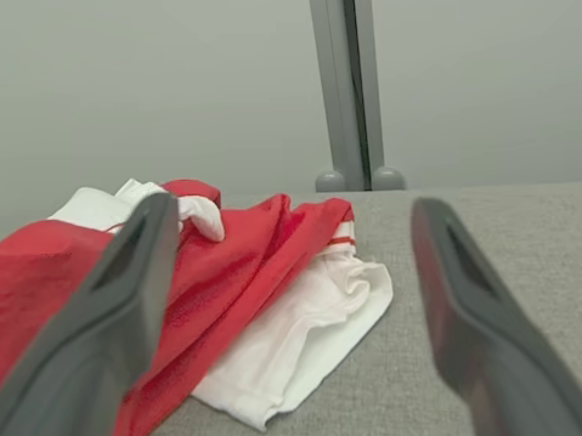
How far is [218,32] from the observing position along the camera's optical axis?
2.205ft

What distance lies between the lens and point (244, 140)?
0.737 m

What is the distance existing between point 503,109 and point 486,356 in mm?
626

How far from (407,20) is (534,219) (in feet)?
1.092

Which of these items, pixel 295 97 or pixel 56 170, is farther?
pixel 56 170

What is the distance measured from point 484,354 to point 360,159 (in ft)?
2.170

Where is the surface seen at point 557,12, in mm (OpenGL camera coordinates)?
(271, 210, -585)

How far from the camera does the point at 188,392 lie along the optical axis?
0.271 m

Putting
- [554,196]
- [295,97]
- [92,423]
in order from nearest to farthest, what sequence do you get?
[92,423] < [554,196] < [295,97]

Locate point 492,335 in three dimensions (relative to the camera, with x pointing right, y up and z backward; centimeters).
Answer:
(2.6, -1.5, -7.7)

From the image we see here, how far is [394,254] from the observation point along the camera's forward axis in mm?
350

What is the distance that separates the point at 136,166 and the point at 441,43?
420 millimetres

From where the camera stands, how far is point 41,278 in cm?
20.3

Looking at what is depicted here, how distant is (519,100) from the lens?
641 millimetres

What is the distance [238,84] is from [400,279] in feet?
1.440

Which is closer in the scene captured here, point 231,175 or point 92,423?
point 92,423

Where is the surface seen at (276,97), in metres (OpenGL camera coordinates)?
(-0.018, 0.144, -0.700)

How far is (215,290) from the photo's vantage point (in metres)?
0.295

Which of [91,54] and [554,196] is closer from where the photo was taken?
[554,196]

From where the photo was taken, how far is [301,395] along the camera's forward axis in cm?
26.3

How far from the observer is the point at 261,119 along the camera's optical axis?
0.718 m

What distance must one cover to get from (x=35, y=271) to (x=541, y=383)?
0.572 ft

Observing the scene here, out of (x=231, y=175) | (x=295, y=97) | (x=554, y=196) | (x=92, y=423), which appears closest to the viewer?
(x=92, y=423)
